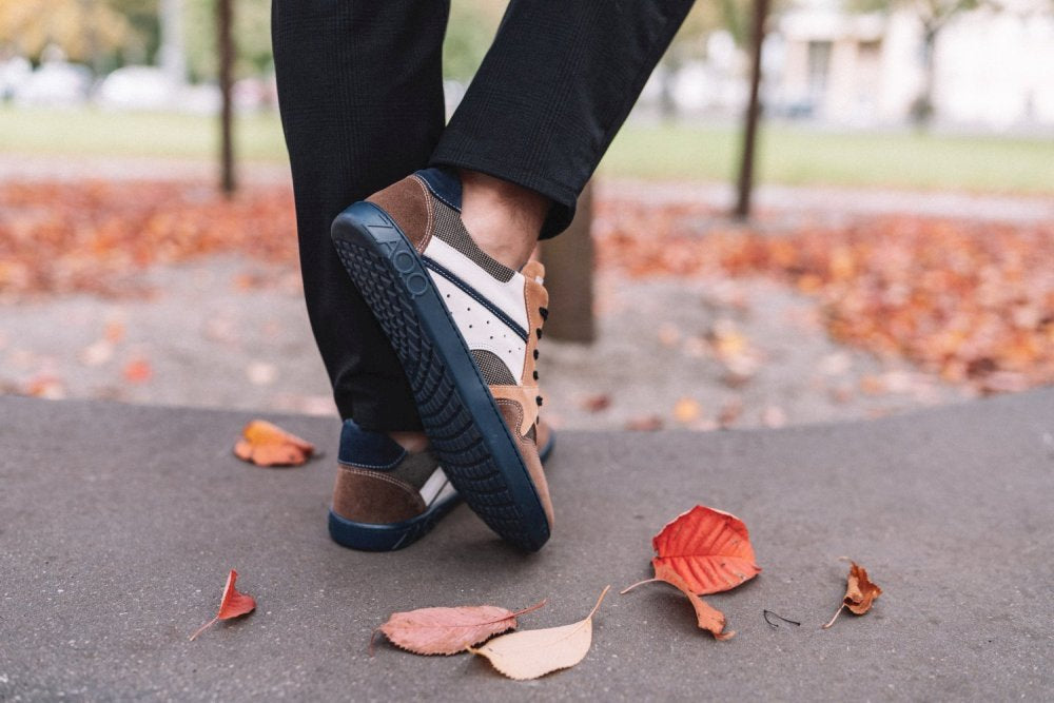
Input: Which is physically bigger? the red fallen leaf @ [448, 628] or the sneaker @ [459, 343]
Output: The sneaker.
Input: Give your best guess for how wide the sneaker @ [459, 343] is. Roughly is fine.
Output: 10 centimetres.
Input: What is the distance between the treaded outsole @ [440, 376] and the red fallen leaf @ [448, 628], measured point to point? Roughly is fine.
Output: 17 centimetres.
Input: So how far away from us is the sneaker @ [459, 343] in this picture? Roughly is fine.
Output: 89 centimetres.
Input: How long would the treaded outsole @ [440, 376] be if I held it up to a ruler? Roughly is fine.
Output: 26 centimetres.
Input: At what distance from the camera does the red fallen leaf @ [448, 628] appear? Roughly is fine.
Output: 88 centimetres.
